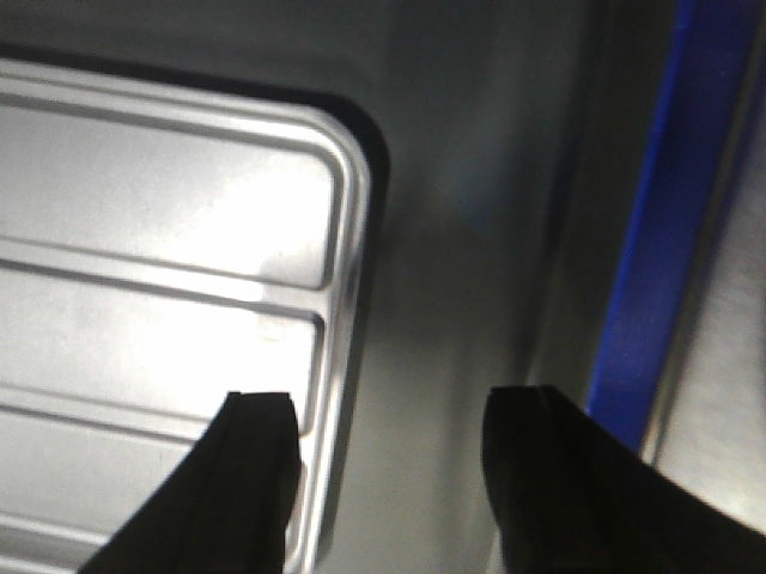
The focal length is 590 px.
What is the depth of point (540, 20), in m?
0.138
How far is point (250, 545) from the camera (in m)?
0.070
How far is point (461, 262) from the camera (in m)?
0.151
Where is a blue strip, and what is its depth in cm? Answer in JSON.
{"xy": [670, 215], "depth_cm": 13.9}
